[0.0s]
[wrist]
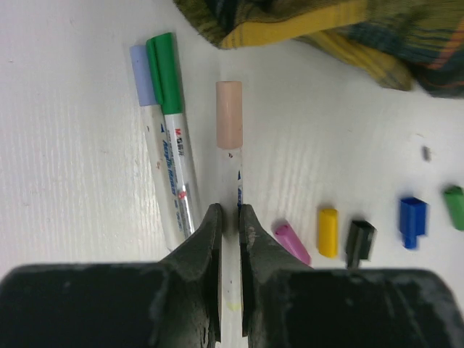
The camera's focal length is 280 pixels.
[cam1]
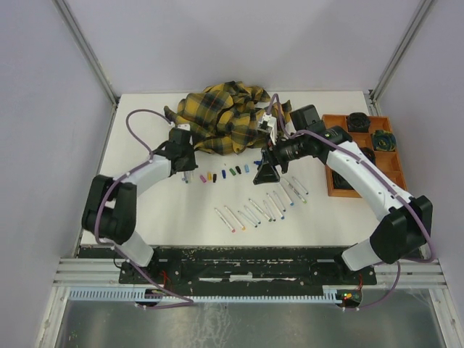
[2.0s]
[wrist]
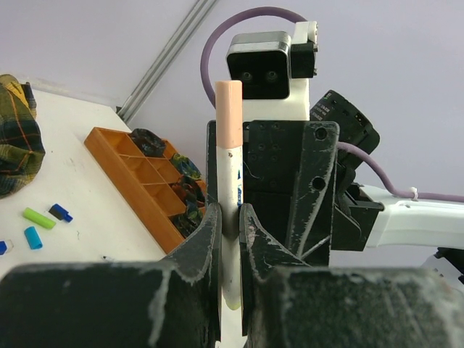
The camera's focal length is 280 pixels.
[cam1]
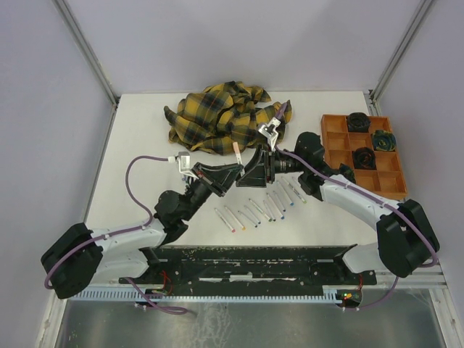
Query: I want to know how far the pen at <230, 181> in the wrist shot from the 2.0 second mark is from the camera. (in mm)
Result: approx. 135 millimeters
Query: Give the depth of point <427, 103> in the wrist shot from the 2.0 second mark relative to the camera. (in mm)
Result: approx. 645 millimeters
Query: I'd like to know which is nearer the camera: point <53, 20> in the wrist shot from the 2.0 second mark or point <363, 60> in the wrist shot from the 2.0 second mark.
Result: point <53, 20> in the wrist shot from the 2.0 second mark
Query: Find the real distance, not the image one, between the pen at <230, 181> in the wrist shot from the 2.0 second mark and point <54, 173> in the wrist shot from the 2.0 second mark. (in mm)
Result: approx. 470 millimeters
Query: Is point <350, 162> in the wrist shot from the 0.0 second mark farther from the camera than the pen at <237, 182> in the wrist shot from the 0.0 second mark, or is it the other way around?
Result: point <350, 162> in the wrist shot from the 0.0 second mark
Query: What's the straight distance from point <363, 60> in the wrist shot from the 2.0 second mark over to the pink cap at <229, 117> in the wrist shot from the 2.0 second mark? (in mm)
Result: approx. 687 millimeters
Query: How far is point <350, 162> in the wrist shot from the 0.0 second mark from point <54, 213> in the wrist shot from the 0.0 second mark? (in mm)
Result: approx. 185 millimeters
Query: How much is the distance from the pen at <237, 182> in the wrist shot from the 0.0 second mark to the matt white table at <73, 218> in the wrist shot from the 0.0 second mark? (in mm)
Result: approx. 109 millimeters
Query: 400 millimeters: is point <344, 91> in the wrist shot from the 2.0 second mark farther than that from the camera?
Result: yes
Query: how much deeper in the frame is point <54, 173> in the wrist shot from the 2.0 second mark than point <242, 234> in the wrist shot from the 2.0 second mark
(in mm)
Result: approx. 380 millimeters
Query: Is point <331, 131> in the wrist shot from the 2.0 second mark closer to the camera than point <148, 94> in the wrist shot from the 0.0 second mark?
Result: no
